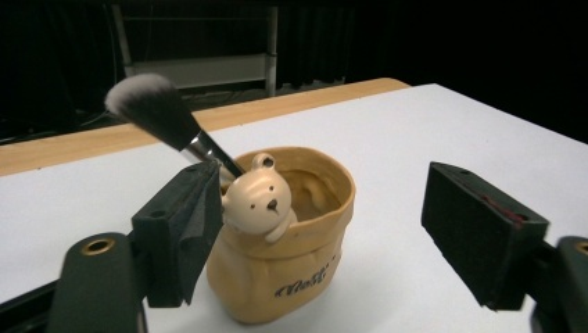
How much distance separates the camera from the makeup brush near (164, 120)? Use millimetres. 128 mm
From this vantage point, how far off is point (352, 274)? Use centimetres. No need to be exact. 21 cm
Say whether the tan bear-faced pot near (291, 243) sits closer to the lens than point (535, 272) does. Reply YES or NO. NO
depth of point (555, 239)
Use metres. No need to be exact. 0.25 m
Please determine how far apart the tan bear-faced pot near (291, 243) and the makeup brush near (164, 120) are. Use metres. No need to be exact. 0.08 m
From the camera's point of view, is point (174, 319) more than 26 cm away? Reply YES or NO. NO
